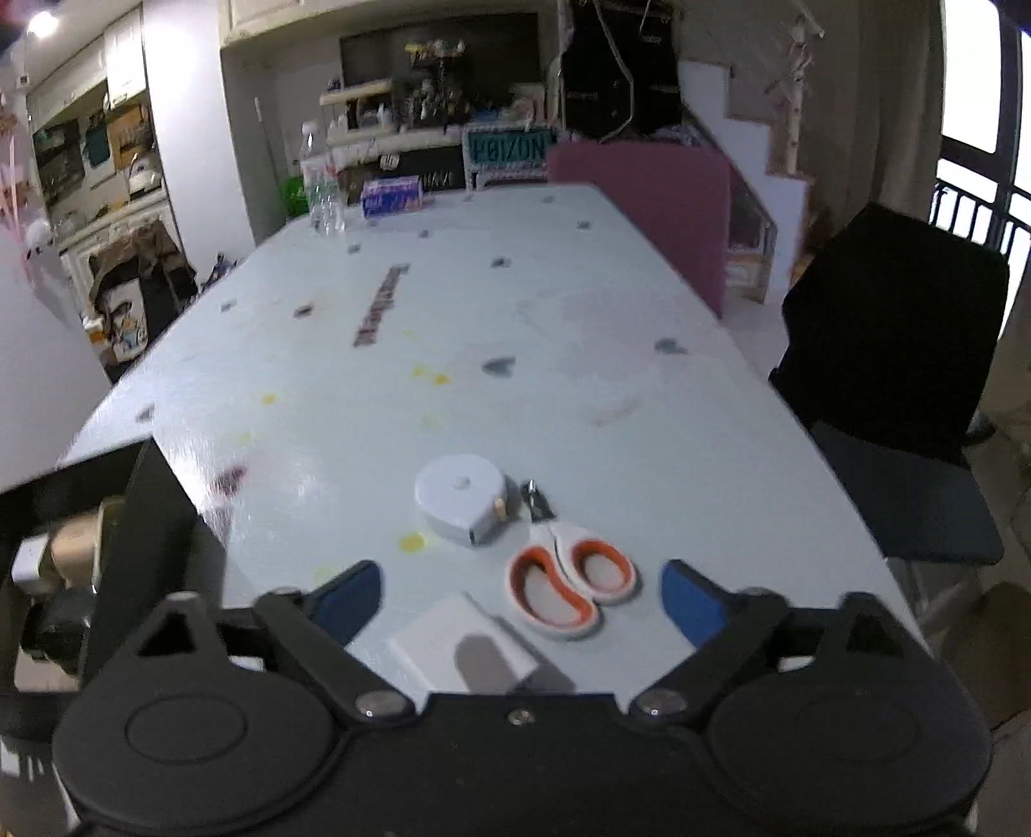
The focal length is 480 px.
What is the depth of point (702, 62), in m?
1.34
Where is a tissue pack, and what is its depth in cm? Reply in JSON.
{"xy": [390, 197], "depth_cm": 80.7}
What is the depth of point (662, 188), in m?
1.54
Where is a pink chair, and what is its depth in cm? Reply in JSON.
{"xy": [651, 200], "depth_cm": 156.1}
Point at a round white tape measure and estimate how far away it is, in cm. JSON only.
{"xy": [461, 499], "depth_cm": 25.6}
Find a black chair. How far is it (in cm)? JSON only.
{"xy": [896, 361], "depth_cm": 65.5}
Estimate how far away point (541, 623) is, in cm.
20.6
